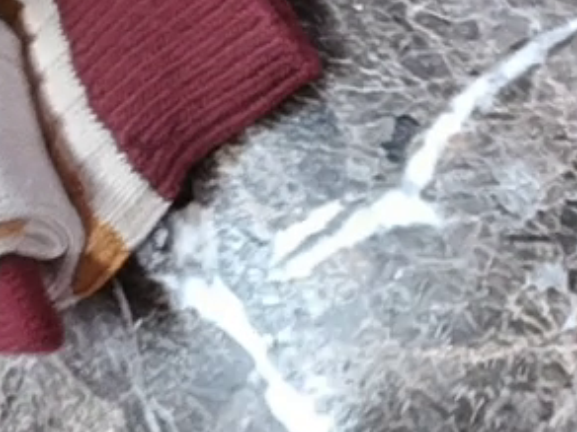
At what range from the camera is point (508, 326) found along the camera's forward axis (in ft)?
0.348

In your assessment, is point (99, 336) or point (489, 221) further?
point (99, 336)

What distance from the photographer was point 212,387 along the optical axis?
0.127m

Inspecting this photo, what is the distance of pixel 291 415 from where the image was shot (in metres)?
0.120

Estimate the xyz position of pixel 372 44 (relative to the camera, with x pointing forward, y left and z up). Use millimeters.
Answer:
(121, -15, 32)

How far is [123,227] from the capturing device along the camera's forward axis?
12.6 cm

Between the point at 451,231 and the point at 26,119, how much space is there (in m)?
0.082

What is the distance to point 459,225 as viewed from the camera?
111mm

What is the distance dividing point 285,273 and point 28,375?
69mm

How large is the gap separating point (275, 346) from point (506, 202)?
0.049 meters

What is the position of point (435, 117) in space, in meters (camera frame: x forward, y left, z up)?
(0.115, -0.025, 0.017)

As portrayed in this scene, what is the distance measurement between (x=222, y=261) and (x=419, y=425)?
0.048m

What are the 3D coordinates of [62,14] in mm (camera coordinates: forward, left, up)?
(129, 46, 41)

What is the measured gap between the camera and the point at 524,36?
110 mm

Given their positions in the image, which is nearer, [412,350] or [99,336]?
[412,350]

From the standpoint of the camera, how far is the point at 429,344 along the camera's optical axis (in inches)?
4.37

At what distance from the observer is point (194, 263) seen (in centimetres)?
13.1

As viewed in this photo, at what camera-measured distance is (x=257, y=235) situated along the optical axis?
0.126 meters

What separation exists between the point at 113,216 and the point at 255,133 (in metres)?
0.031
